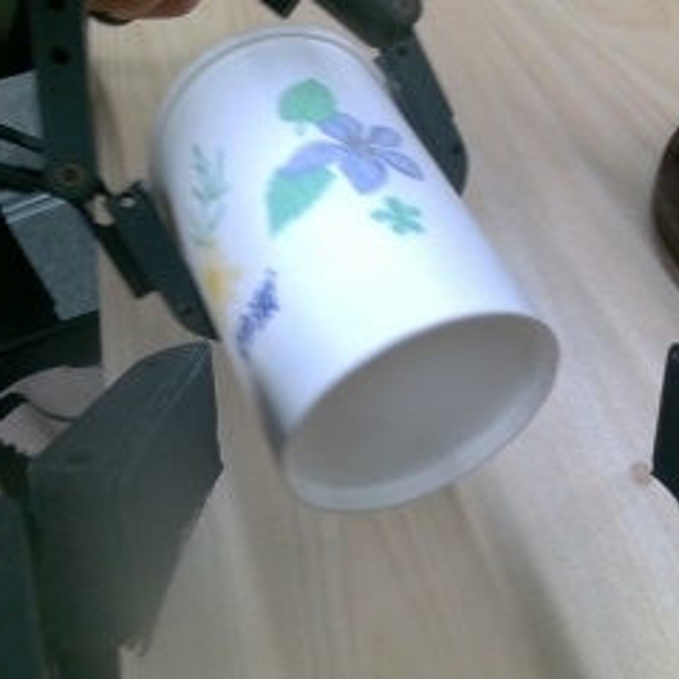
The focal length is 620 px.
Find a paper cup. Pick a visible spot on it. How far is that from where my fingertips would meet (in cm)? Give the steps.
Where the fingertips would meet: at (429, 386), depth ≈ 11.2 cm
Paper cup: at (391, 346), depth ≈ 8.8 cm
Ahead = object depth - fingertip depth = 8.8 - 11.2 = -2.4 cm
Right of the fingertips ≈ -0.7 cm
Down from the fingertips ≈ -0.7 cm
Straight-line distance = sqrt(ahead^2 + right^2 + down^2) = sqrt((-2.4)^2 + (-0.7)^2 + (-0.7)^2) = 2.6 cm
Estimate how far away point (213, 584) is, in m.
0.173
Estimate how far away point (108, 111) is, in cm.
28.9
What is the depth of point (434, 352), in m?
0.095
